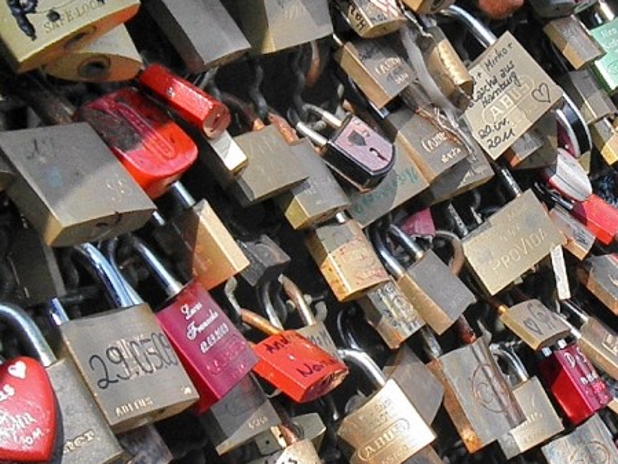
* **the red padlock at column 198, row 332 maximum length:** 78 mm
